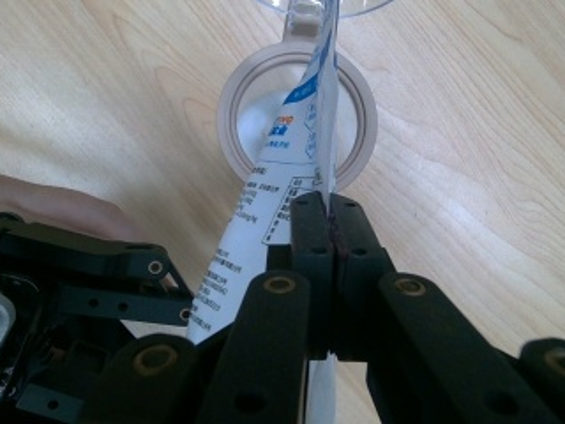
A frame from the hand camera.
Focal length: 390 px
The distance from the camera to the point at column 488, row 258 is 29.0 centimeters.
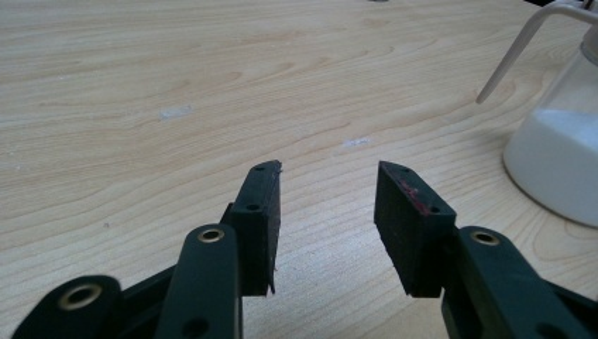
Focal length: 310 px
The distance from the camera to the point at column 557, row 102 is 16.8 centimeters.
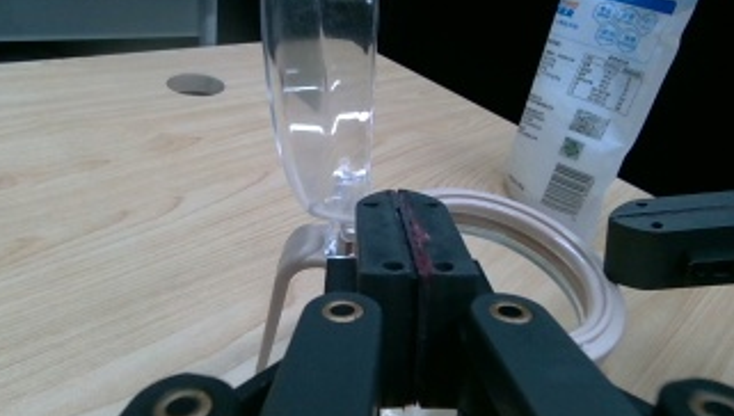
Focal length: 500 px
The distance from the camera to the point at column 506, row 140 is 46.6 centimeters.
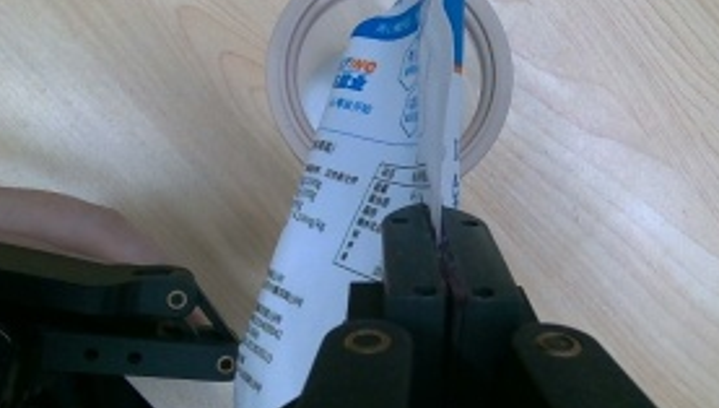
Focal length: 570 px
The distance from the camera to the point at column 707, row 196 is 27.6 centimeters.
